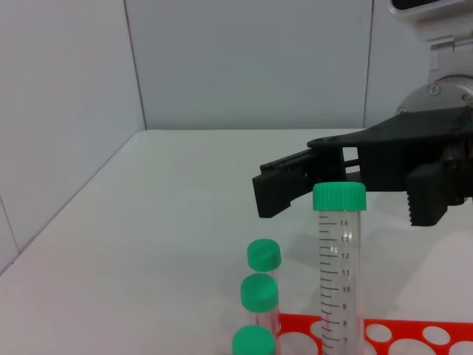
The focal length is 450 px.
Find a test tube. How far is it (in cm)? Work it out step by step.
Location: (253, 339)
Edges: (233, 339), (274, 339)
Size in the image = 274 − 233 = 41 px
Actual size ≈ 2.0 cm
Distance = focal length × actual size ÷ size in the image = 450 × 2.0 ÷ 41 = 22.0 cm
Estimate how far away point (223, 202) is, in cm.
56.1
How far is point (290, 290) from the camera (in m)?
0.42
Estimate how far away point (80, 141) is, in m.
0.59
